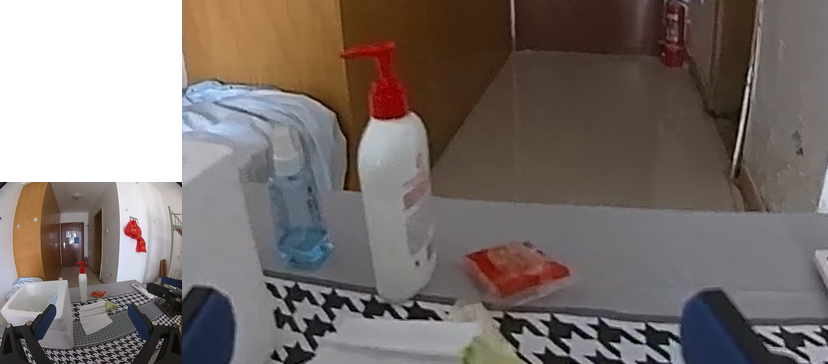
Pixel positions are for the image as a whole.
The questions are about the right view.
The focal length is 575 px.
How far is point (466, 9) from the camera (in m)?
2.750
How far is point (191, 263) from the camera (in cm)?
30.1
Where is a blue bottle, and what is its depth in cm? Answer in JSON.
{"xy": [295, 206], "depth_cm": 47.4}
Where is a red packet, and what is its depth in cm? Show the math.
Pixel: (515, 269)
Endpoints: (473, 279), (562, 263)
Span in pixels = √((562 - 473)² + (279 - 263)²) = 90 px
Actual span ≈ 7.1 cm
Distance = focal length × actual span / span in pixels = 575 × 7.1 / 90 = 45.4 cm
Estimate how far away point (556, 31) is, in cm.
386.2
